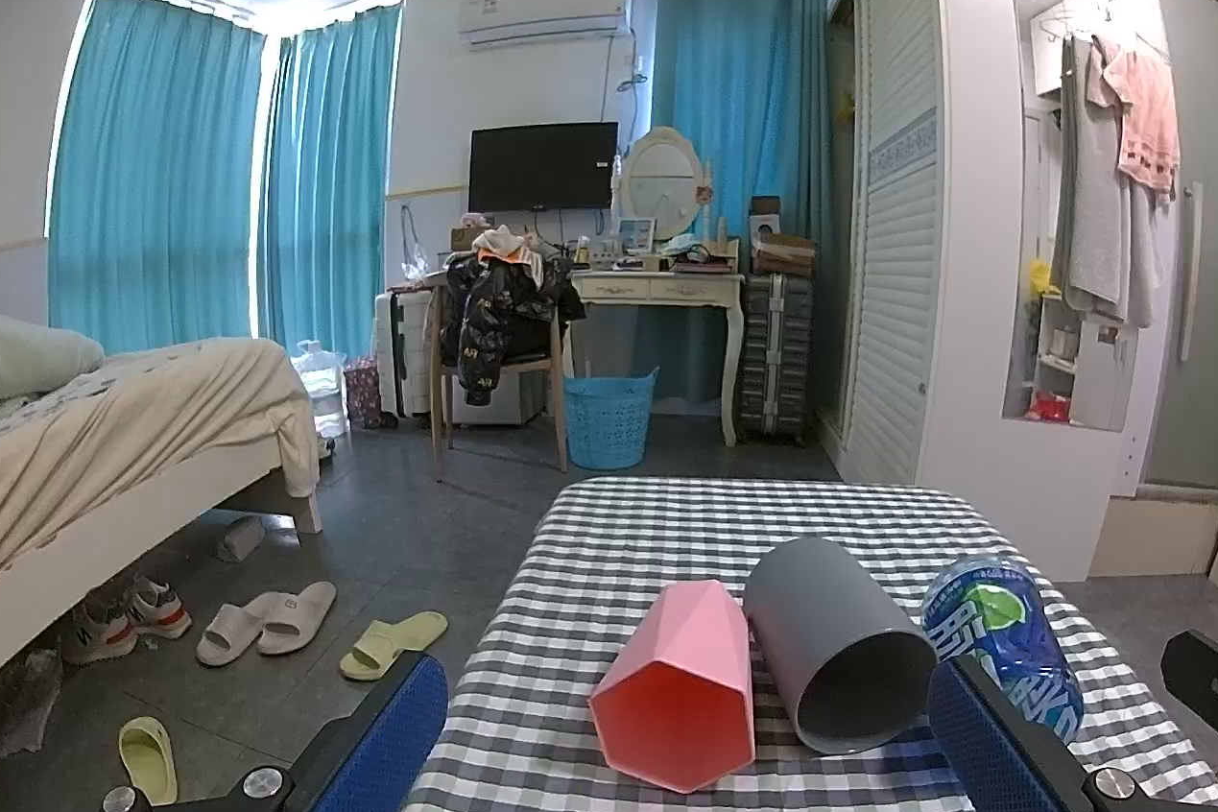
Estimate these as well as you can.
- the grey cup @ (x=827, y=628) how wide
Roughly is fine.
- 0.06 meters
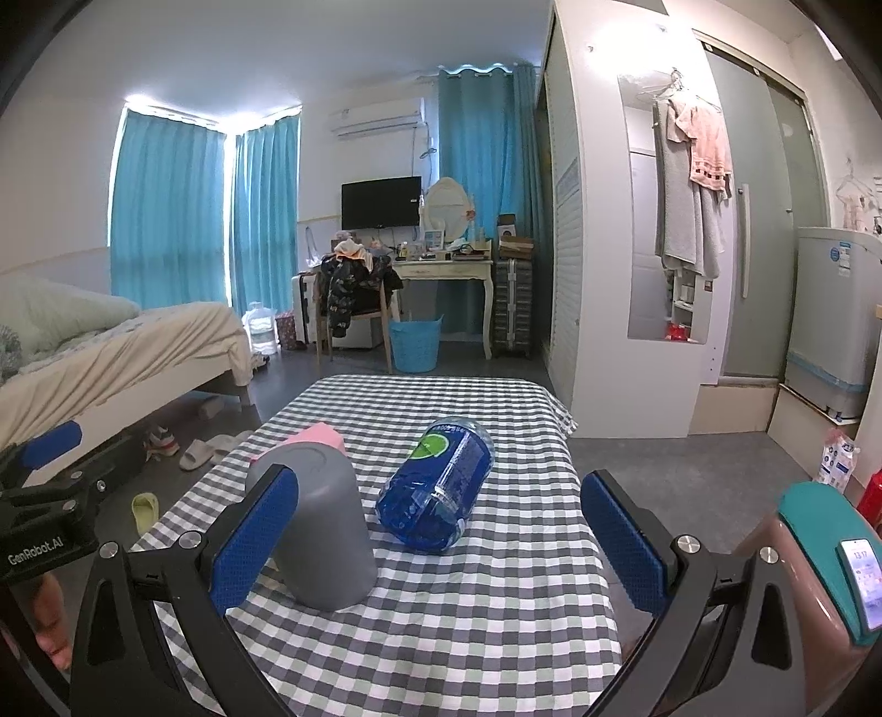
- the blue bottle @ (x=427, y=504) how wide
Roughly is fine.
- 0.06 meters
